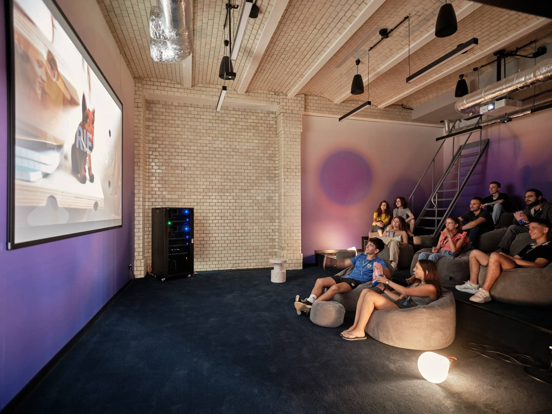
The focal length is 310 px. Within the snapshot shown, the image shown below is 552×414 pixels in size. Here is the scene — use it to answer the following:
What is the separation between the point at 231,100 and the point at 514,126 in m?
6.18

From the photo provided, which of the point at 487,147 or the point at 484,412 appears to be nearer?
the point at 484,412

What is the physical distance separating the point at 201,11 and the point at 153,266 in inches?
182

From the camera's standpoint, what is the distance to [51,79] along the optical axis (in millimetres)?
2531

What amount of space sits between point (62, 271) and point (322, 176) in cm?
583

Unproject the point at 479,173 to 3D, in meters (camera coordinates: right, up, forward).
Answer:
(4.91, 0.80, 7.39)

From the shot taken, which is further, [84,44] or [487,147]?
[487,147]

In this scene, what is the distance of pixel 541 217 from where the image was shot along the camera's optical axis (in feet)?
16.4

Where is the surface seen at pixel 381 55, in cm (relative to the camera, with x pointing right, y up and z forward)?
(185, 265, 537)

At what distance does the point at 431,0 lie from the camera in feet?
13.0

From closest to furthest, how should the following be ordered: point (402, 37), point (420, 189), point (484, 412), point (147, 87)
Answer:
point (484, 412) → point (402, 37) → point (147, 87) → point (420, 189)

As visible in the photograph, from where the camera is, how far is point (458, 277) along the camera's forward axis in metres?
4.21

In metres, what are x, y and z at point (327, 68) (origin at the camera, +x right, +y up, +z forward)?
(1.01, 2.71, 6.00)

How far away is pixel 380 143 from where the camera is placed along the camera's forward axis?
26.3 feet

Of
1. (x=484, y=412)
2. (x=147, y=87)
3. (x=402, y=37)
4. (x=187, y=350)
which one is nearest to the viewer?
(x=484, y=412)

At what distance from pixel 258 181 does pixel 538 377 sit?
5.84m

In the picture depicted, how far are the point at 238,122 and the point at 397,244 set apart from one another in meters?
4.43

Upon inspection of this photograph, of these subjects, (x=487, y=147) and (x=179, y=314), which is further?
(x=487, y=147)

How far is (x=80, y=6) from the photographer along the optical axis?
3.30m

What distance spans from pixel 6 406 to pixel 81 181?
1939 millimetres

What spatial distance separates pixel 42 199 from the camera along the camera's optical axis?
2.37 meters

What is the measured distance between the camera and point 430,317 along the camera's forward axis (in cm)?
297

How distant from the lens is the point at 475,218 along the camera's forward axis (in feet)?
19.1
